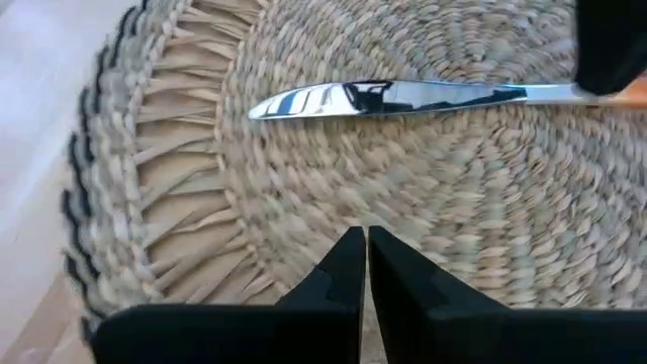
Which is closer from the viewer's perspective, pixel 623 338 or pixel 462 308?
pixel 623 338

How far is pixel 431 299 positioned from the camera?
0.194ft

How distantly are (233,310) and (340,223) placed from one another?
0.367 feet

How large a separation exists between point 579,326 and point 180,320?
0.042 metres

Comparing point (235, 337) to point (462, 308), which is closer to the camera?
point (235, 337)

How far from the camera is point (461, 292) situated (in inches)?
2.46

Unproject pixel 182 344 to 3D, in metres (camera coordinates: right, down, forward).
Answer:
(-0.015, 0.017, 0.035)

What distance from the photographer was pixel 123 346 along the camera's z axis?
3.5 centimetres

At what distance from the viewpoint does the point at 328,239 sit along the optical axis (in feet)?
0.469

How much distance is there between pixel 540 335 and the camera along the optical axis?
0.112 ft

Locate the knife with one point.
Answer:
(393, 96)

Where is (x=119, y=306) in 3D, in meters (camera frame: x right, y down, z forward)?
(-0.080, 0.047, 0.125)

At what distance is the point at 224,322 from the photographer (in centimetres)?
3.4

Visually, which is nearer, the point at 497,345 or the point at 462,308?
the point at 497,345

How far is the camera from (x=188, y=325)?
34 mm

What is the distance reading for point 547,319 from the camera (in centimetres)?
3.4

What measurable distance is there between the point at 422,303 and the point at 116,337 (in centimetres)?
4.6
